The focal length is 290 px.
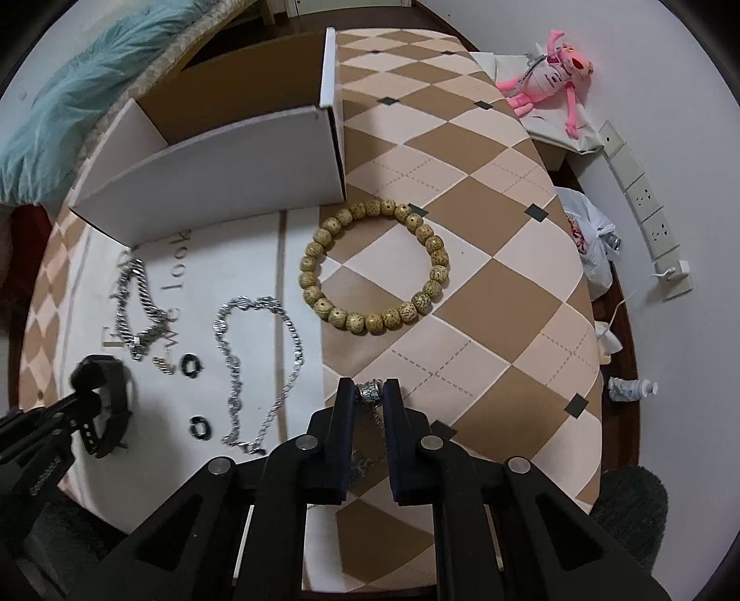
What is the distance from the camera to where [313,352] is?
140 mm

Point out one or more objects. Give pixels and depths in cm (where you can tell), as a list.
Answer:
- fine silver bracelet [259,356]
- checkered brown cloth [486,287]: 14.4 cm
- wooden bead bracelet [375,268]
- thin chain necklace [370,392]
- pink plush toy [551,70]
- plastic bag [588,241]: 42.5 cm

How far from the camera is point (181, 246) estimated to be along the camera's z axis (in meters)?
0.159

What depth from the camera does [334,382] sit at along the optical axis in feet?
0.444

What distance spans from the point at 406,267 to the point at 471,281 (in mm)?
35

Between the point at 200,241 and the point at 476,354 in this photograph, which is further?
the point at 200,241

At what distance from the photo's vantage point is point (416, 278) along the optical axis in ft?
0.481

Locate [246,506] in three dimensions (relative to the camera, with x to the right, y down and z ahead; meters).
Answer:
(-0.036, 0.056, 0.064)

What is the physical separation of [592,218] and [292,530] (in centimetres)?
70.1

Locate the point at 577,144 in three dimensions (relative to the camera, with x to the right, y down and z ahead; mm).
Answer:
(535, -435, 481)

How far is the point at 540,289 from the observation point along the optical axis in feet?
0.464

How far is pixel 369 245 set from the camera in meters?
0.152

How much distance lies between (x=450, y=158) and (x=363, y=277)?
0.105 m

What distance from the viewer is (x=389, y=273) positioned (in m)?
0.148

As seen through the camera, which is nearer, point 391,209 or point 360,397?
point 360,397

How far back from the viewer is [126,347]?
0.143 meters

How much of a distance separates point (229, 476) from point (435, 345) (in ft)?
0.353

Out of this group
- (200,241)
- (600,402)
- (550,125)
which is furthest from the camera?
(550,125)
